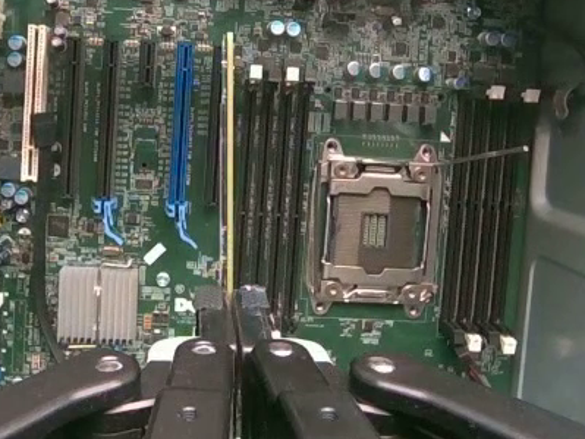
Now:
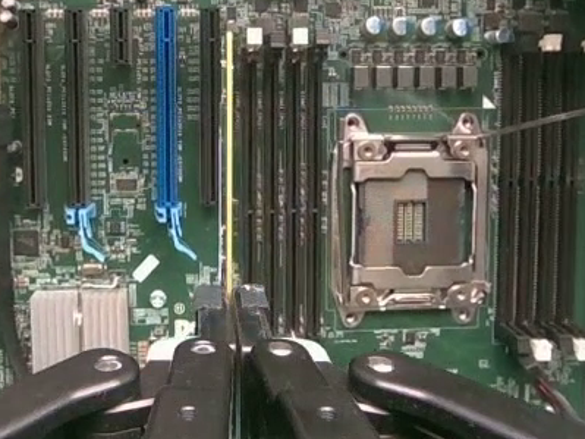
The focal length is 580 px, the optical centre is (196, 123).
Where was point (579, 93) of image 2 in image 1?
[521, 134]
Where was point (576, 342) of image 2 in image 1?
[503, 339]
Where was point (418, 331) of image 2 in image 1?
[375, 321]
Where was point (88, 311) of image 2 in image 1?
[106, 286]
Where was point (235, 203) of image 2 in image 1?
[232, 206]
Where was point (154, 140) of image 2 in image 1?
[169, 149]
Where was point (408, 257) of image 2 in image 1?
[370, 259]
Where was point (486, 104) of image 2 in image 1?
[442, 138]
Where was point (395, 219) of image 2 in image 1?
[361, 227]
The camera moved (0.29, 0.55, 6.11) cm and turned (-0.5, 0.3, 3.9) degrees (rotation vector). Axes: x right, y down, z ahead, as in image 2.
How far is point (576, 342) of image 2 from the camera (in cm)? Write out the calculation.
Match in image 1: (503, 339)
Lens distortion: too large to triangulate
Depth by eye ≈ 26.8 cm
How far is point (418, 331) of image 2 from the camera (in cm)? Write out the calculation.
Match in image 1: (375, 321)
Lens distortion: small
Without the rotation = (375, 321) rotated by (0.5, -0.3, -3.9) degrees = (384, 303)
Parallax in x = 384 − 418 = -34 px
Pixels from centre = 384 − 196 = 188 px
Depth = (focal length × move right − pixels from centre × move ahead) ÷ parallax = (580 × 0.29 − 188 × 6.11) ÷ (-34) = (168.2 − 1148.68) ÷ (-34) = -980.48 ÷ (-34) = 28.8 cm
